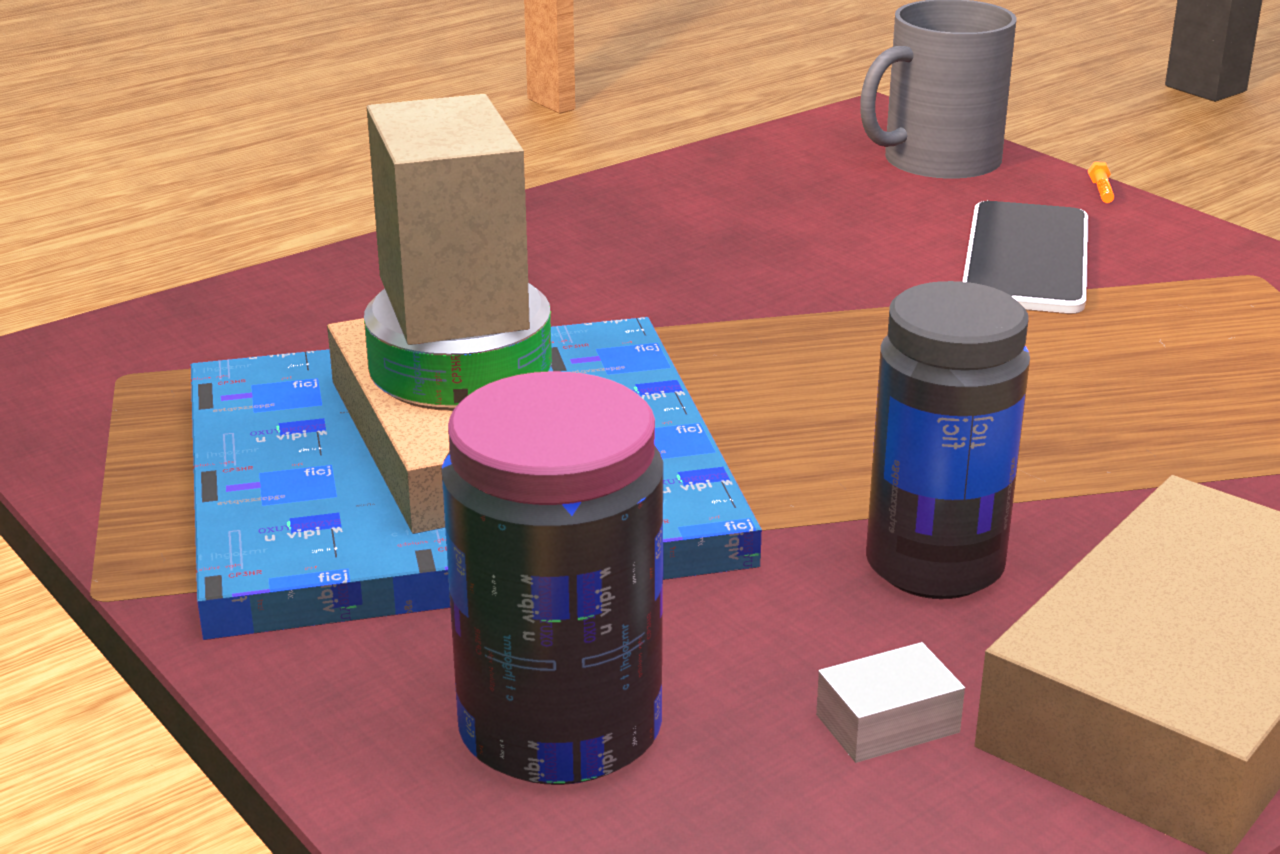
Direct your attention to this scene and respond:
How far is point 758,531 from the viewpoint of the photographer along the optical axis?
30.93 inches

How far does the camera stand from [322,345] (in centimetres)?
98.6

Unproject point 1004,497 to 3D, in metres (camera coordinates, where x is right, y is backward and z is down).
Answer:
(0.152, -0.754, 0.029)

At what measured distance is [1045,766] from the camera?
66.9cm

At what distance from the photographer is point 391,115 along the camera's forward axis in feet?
2.607

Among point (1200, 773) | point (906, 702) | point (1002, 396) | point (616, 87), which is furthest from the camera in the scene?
point (616, 87)

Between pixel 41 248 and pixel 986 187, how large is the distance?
188.0 cm

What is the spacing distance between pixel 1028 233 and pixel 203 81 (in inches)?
100.37

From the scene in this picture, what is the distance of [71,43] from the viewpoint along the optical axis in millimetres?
3564

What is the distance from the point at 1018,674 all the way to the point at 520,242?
11.07 inches

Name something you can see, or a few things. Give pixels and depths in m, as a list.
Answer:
- box (450, 217): 0.764 m
- bolt (1102, 180): 1.170 m

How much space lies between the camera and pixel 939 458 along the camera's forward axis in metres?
0.735

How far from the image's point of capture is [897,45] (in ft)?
3.890

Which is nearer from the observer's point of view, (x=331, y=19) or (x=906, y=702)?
(x=906, y=702)

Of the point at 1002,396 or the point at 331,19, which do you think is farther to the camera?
the point at 331,19

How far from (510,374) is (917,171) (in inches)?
19.32

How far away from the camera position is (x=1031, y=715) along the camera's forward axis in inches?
26.15

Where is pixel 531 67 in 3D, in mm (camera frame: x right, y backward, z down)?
(-194, -3224, -643)
